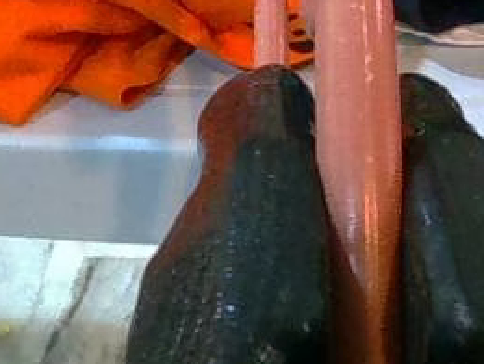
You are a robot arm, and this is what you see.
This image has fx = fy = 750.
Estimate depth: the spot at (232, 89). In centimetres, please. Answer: Approximately 8.4 cm.
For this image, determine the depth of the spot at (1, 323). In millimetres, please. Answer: Roughly 1129 mm from the viewpoint.
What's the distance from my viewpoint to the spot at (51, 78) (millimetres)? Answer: Roughly 238 mm.
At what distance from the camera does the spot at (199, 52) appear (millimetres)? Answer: Around 265 mm.
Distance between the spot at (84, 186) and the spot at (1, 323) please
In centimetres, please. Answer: Somewhere around 95.1 cm.
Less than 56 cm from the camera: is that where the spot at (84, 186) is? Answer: Yes.
